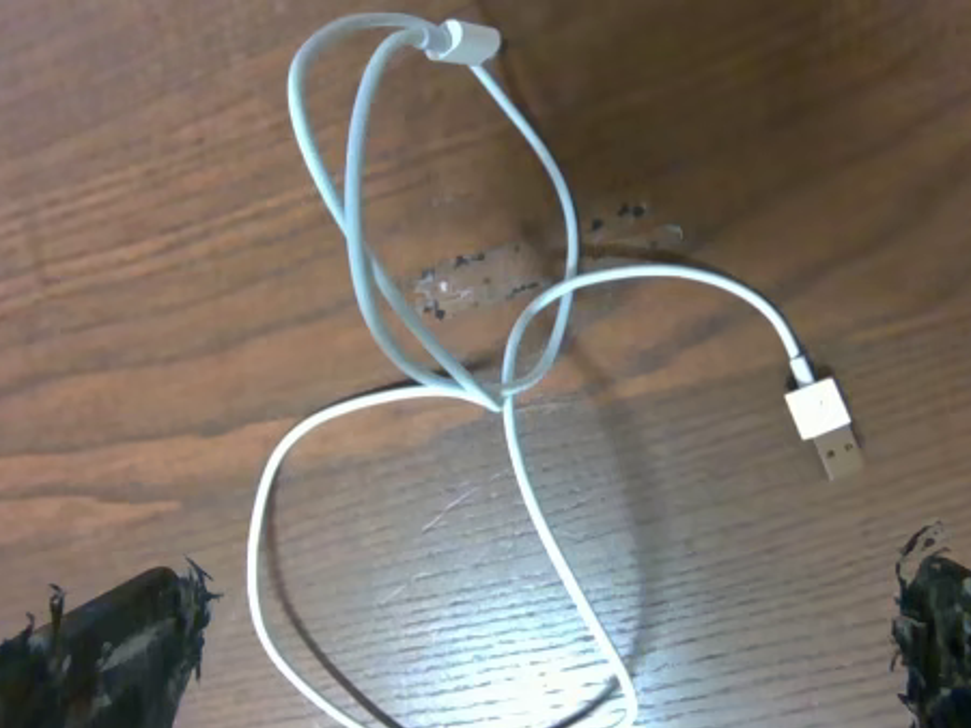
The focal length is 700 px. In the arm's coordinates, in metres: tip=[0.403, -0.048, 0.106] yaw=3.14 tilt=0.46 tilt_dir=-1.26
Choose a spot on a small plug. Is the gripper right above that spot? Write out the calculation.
Small plug: at (817, 406)
Spot straight below the gripper: (596, 506)
Gap right in the picture ≈ 0.061 m
Gap up in the picture ≈ 0.030 m
Picture right, in the arm's axes = (cos(yaw), sin(yaw)) = (cos(3.14), sin(3.14)) = (-1.000, 0.002)
Picture up, in the arm's axes = (-sin(yaw), cos(yaw)) = (-0.002, -1.000)
Move = gap right · picture right + gap up · picture up = 0.061 · (-1.000, 0.002) + 0.030 · (-0.002, -1.000) = (-0.061, -0.030) m
Target = tip + move = (0.403, -0.048) + (-0.061, -0.030) = (0.342, -0.078) m
Distance to move = √((-0.061)² + (-0.030)²) = 0.068 m
Lined up (within 0.02 m)? 0.068 ≥ 0.02, so no
